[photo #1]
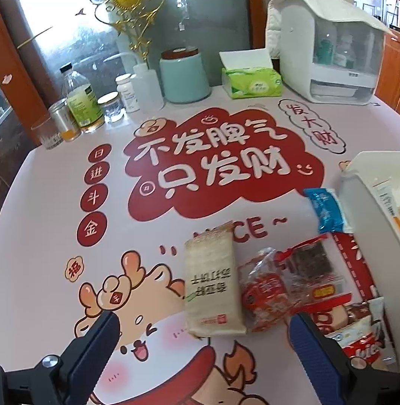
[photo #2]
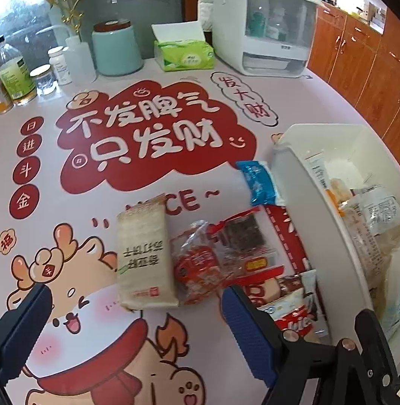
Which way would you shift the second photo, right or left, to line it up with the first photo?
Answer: right
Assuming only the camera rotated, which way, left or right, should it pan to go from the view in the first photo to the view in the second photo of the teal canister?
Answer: right
